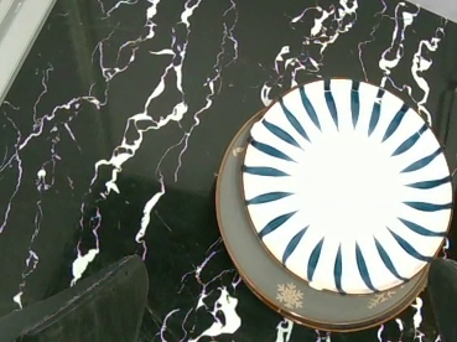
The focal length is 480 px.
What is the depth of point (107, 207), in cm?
41.1
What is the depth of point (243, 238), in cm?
40.2
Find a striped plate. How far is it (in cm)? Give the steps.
Pixel: (347, 177)
Opposite edges: (347, 81), (347, 293)
Apparent size = 293 - 81 = 212 px
Physical size ≈ 19.7 cm
Depth = focal length · physical size / apparent size = 480 · 19.7 / 212 = 44.6 cm
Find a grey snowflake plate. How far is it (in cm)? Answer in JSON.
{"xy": [325, 310], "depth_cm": 40.7}
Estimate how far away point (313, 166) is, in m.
0.44
